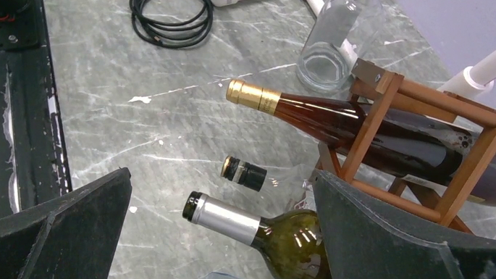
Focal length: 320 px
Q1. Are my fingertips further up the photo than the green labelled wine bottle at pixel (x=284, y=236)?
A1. Yes.

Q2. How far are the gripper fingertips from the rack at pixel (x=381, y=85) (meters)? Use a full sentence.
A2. The separation between the fingertips and the rack at pixel (x=381, y=85) measures 0.204 m.

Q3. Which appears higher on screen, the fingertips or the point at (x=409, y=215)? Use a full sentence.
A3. The fingertips are higher in the picture.

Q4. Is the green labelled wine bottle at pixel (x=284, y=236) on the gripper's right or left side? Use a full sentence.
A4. With the gripper as reference, the green labelled wine bottle at pixel (x=284, y=236) sits to the right.

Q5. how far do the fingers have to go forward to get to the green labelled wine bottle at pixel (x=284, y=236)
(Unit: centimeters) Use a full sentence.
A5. The axial distance from the jaws to the green labelled wine bottle at pixel (x=284, y=236) is 3.1 cm.

